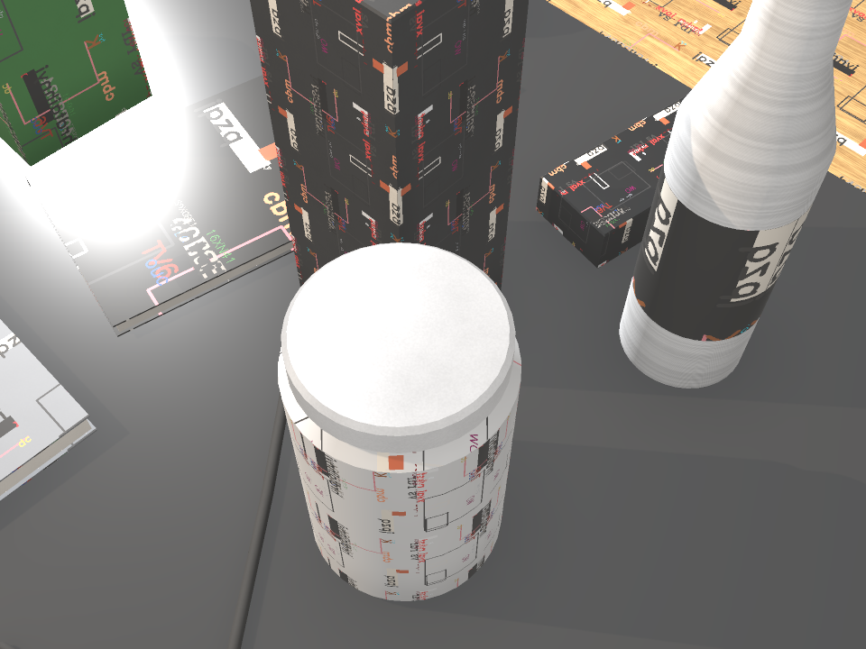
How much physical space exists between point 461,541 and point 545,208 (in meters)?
0.215

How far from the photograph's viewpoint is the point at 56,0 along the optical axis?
19.87 inches

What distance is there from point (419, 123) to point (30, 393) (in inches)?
9.06

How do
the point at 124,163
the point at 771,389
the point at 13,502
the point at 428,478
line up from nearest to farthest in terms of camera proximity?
the point at 428,478, the point at 13,502, the point at 771,389, the point at 124,163

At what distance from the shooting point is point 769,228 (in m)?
0.381

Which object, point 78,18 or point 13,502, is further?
point 78,18

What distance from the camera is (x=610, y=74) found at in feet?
1.973

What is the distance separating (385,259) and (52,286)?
246 millimetres

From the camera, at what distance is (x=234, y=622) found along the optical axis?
1.332 feet

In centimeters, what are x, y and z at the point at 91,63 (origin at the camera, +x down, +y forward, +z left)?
(-14.1, 54.4, 18.5)

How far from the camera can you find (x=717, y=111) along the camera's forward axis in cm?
35.7

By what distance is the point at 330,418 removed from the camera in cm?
30.5

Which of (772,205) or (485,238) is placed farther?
(485,238)

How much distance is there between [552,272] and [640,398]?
83 mm

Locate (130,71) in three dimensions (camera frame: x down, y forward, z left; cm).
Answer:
(-14.3, 56.6, 17.1)

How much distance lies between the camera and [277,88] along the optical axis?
0.389 m

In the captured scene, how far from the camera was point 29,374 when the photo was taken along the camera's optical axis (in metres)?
0.463
